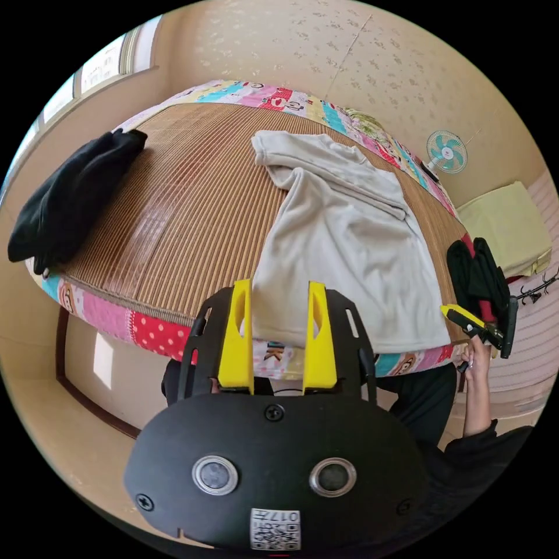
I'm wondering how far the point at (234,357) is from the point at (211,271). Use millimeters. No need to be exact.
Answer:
Roughly 165 mm
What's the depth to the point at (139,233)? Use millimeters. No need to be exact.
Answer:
Roughly 200 mm
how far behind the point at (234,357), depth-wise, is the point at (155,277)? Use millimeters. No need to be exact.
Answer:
Roughly 116 mm
